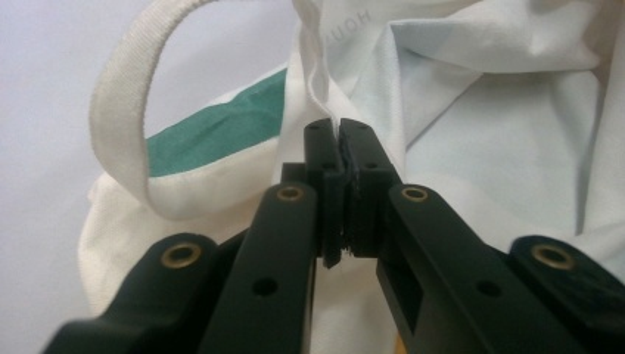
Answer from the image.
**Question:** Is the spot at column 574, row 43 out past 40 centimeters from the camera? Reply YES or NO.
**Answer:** NO.

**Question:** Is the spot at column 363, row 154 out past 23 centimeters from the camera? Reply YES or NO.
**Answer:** NO.

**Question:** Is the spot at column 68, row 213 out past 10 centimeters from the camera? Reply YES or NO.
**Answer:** YES.

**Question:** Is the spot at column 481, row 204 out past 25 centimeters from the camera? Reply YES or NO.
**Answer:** NO.

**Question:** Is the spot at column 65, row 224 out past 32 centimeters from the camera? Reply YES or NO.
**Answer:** NO.

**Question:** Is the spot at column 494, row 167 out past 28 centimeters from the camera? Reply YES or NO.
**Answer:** NO.

